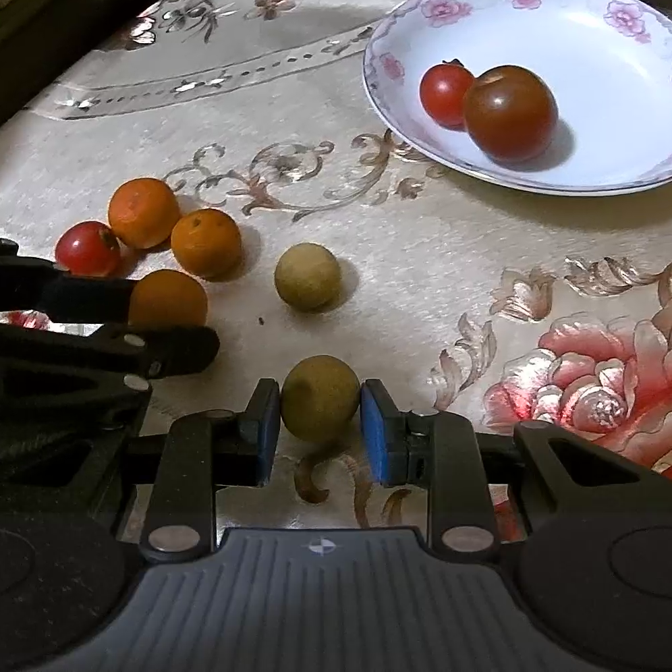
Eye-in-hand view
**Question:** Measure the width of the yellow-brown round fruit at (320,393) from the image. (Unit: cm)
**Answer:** For the yellow-brown round fruit at (320,393), the width is 2.2 centimetres.

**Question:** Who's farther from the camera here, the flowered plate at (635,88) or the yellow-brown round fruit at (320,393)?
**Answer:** Checking the flowered plate at (635,88) against the yellow-brown round fruit at (320,393), the farther from the camera turns out to be the flowered plate.

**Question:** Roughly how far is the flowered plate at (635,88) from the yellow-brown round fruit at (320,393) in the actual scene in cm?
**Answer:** The distance of the flowered plate at (635,88) from the yellow-brown round fruit at (320,393) is about 22.2 centimetres.

